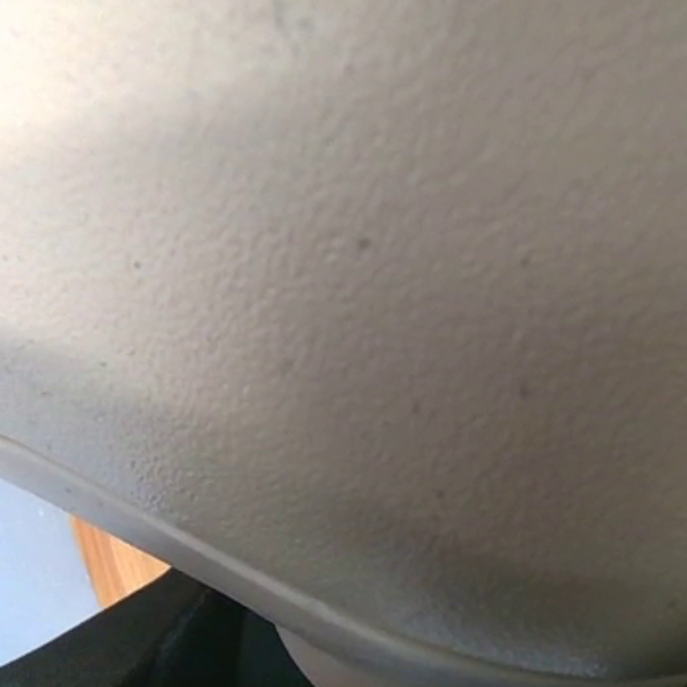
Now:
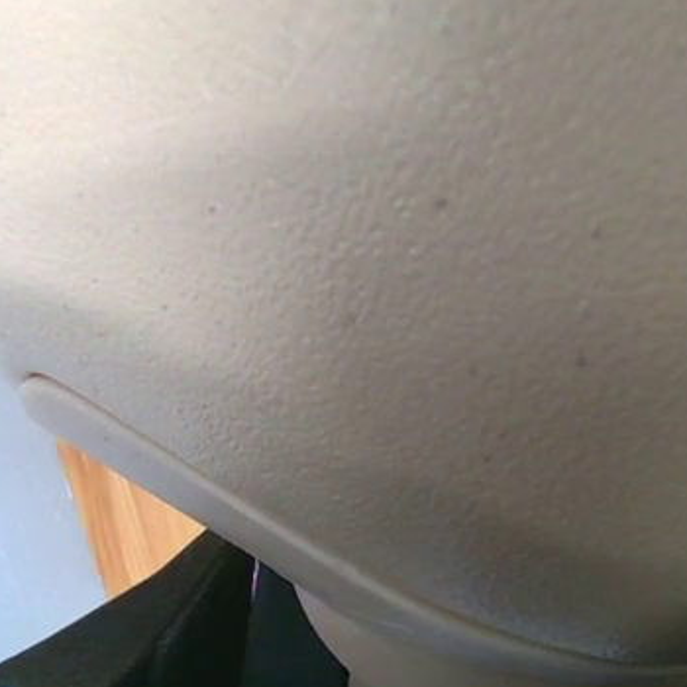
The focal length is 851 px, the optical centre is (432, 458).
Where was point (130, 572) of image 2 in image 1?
[122, 574]
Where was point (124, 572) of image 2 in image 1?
[116, 574]
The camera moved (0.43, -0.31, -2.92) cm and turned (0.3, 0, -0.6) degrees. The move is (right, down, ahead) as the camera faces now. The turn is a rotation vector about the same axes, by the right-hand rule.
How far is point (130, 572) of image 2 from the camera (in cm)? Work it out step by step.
Match in image 1: (122, 574)
Lens distortion: small
With the camera's turn undone = (122, 574) rotated by (-0.3, 0, 0.6) degrees = (121, 575)
Shift in x = 121 - 130 = -9 px, too small to triangulate
Estimated depth ~ 47.6 cm
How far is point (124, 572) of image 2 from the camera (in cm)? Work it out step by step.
Match in image 1: (116, 574)
Lens distortion: small
With the camera's turn undone = (116, 574) rotated by (-0.3, 0, 0.6) degrees = (115, 575)
Shift in x = 115 - 124 = -9 px, too small to triangulate
Estimated depth ~ 47.8 cm
